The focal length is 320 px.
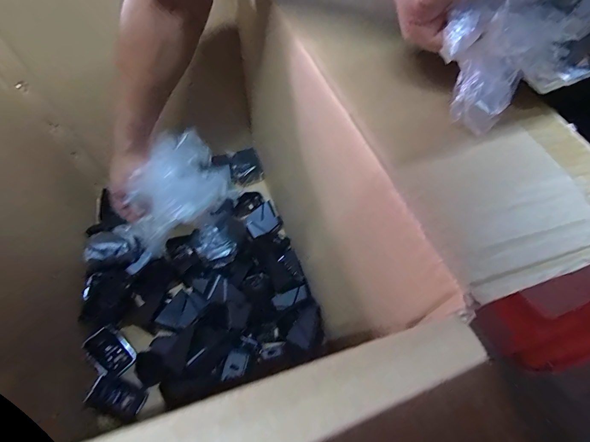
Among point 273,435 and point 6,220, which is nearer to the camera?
point 273,435

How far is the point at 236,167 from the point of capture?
2.141 feet

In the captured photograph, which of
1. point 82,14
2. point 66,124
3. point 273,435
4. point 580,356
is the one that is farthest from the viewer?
point 66,124

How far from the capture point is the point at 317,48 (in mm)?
260

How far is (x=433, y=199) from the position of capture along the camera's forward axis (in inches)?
7.21

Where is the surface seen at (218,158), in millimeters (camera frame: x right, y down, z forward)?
(-163, -133, 672)

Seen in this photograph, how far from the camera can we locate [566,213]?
0.202 meters

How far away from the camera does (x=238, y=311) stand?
47.9 cm

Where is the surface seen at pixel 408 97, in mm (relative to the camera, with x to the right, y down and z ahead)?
(86, -93, 237)

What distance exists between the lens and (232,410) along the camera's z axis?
0.124m

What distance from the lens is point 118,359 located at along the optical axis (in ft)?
1.611

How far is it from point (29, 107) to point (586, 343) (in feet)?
2.723

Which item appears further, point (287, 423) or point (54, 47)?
point (54, 47)

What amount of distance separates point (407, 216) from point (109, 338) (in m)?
0.508

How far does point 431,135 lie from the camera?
8.48 inches

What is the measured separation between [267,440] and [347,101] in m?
0.208

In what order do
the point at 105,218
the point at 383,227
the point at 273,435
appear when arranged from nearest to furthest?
the point at 273,435, the point at 383,227, the point at 105,218

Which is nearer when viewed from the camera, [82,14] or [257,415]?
[257,415]

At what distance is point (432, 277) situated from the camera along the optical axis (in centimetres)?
16.9

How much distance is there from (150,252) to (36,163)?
0.261 m

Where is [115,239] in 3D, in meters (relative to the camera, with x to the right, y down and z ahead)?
(-0.292, 0.031, 0.512)

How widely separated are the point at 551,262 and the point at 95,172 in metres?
0.714

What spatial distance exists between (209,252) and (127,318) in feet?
0.566
